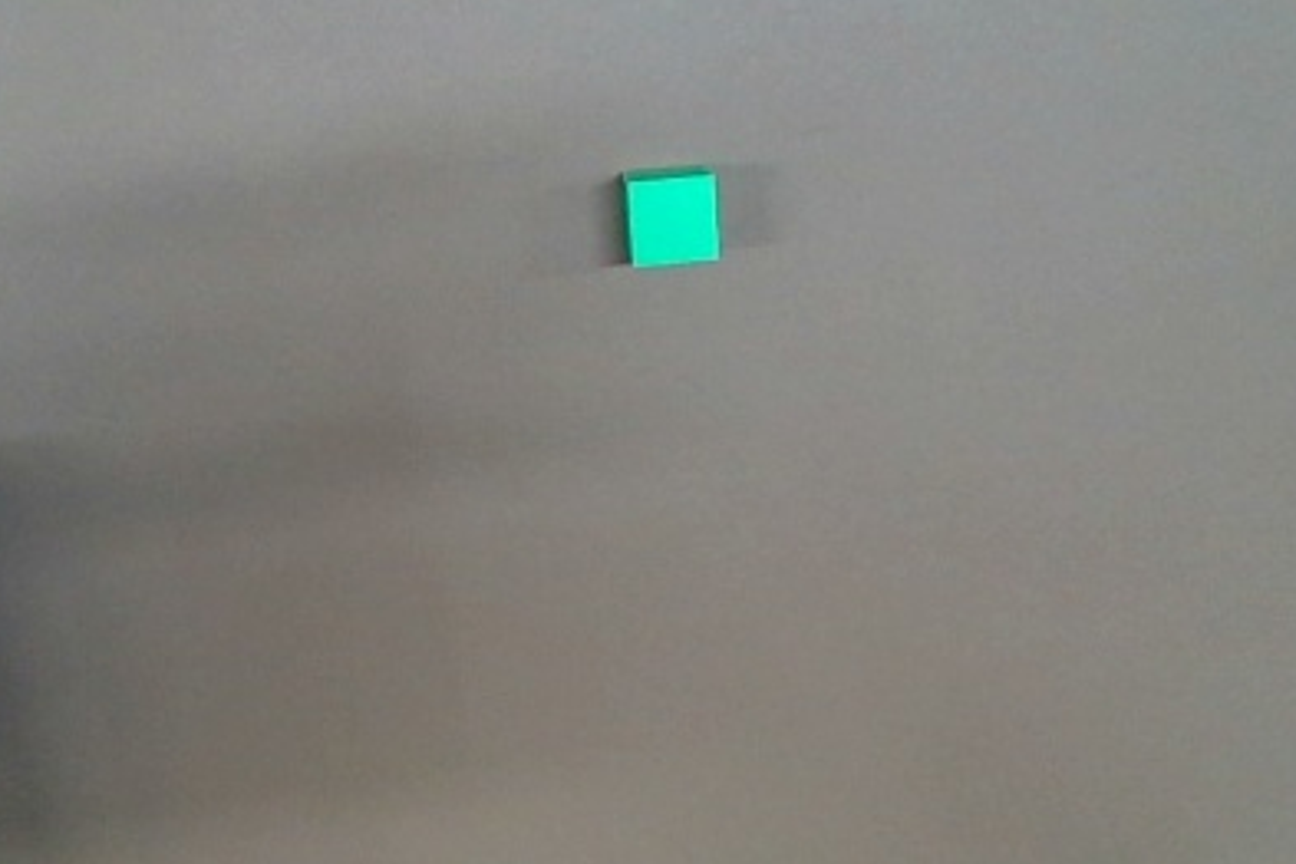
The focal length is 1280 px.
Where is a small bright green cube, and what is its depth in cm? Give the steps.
Pixel: (671, 206)
Edges: (668, 169), (676, 265)
Apparent size = √((676 − 668)² + (265 − 169)²) = 96 px
True size ≈ 3.8 cm
Depth = focal length × true size / apparent size = 1280 × 3.8 / 96 = 50.7 cm
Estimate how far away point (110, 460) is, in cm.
58.7
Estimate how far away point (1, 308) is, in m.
0.562
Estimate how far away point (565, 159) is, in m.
0.538
